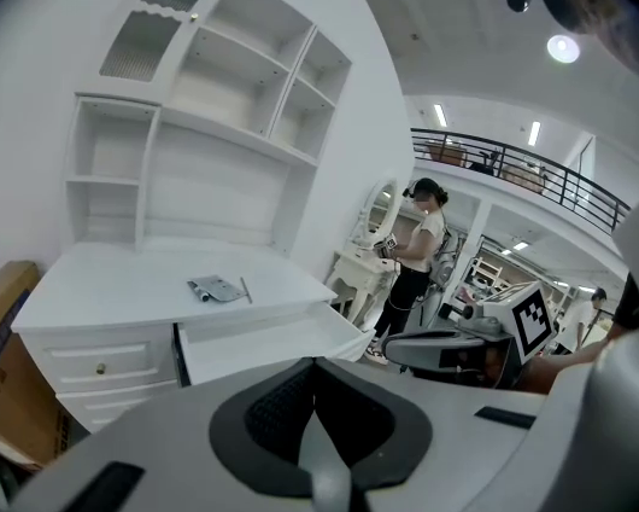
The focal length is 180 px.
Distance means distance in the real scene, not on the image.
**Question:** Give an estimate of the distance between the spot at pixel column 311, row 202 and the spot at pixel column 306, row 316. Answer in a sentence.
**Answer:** The distance of the spot at pixel column 311, row 202 from the spot at pixel column 306, row 316 is about 57.7 cm.

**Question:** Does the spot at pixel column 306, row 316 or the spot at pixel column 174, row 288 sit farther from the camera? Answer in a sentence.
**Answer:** Ranking the spot at pixel column 306, row 316 and the spot at pixel column 174, row 288 by depth, the farther comes out as the spot at pixel column 306, row 316.

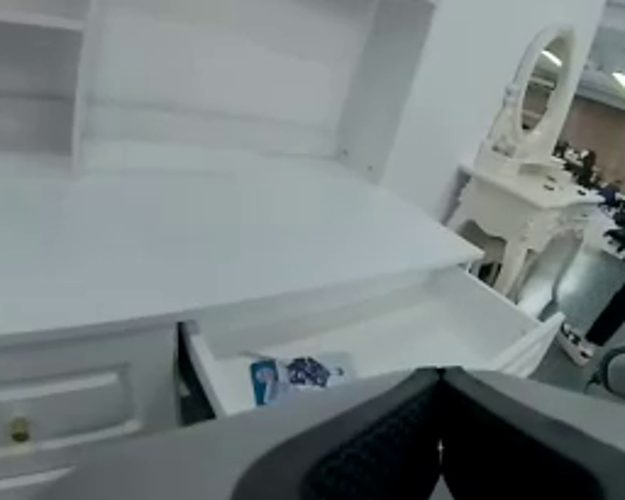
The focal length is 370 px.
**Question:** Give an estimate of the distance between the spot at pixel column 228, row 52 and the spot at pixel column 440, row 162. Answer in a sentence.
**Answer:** The distance of the spot at pixel column 228, row 52 from the spot at pixel column 440, row 162 is about 98.2 cm.

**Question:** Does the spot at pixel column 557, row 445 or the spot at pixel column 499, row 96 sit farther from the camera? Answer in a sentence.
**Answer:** Ranking the spot at pixel column 557, row 445 and the spot at pixel column 499, row 96 by depth, the farther comes out as the spot at pixel column 499, row 96.

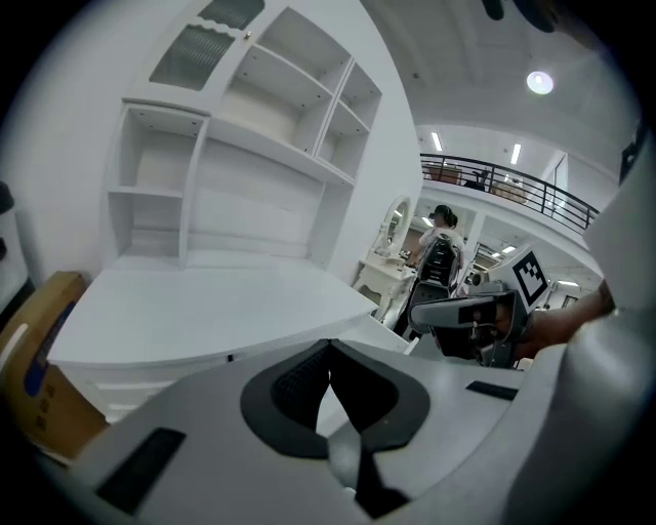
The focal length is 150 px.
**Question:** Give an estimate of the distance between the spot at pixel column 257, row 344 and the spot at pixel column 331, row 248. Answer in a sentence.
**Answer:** The distance of the spot at pixel column 257, row 344 from the spot at pixel column 331, row 248 is about 66.9 cm.

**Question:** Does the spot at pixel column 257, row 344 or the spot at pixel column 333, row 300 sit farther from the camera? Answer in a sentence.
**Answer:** Ranking the spot at pixel column 257, row 344 and the spot at pixel column 333, row 300 by depth, the farther comes out as the spot at pixel column 333, row 300.

